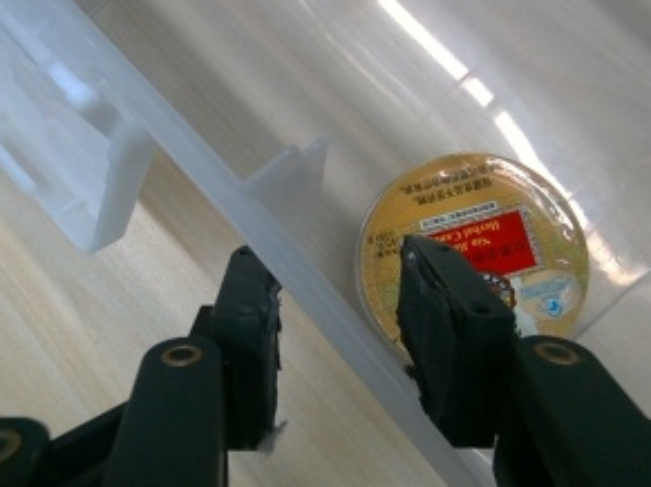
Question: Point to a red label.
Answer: (495, 237)

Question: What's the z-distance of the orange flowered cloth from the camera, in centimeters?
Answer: not in frame

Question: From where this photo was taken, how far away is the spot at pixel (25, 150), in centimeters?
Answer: 12.5 centimeters

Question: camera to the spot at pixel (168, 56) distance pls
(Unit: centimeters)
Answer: 18.4 centimeters

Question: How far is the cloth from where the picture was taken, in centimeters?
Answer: not visible

